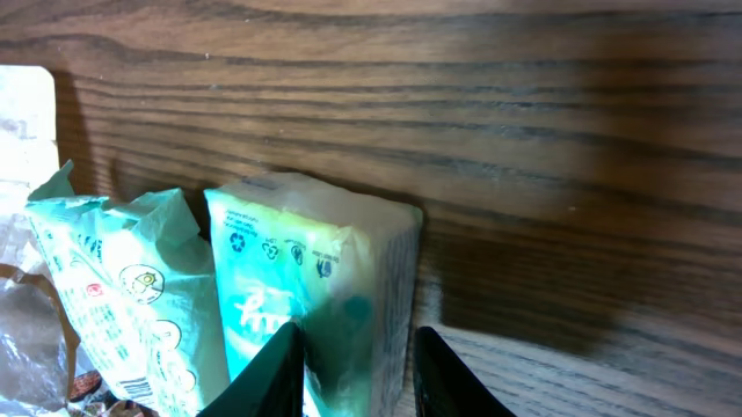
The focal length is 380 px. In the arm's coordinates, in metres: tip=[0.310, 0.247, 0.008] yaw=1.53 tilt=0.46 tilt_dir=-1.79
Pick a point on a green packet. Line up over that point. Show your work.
Green packet: at (124, 250)
Spot straight below the gripper: (367, 344)
Gap right in the image ~ -0.070 m
Gap up in the image ~ 0.017 m
Image right, in the arm's axes = (cos(yaw), sin(yaw)) = (cos(1.53), sin(1.53)) = (0.041, 0.999)
Image up, in the arm's axes = (-sin(yaw), cos(yaw)) = (-0.999, 0.041)
Move = gap right * image right + gap up * image up = -0.070 * (0.041, 0.999) + 0.017 * (-0.999, 0.041) = (-0.020, -0.069) m
Goal = tip + move = (0.310, 0.247) + (-0.020, -0.069) = (0.290, 0.178) m
Distance to move = sqrt((-0.020)**2 + (-0.069)**2) = 0.072 m
Lined up to begin with (within 0.02 m)? 0.072 >= 0.02, so no
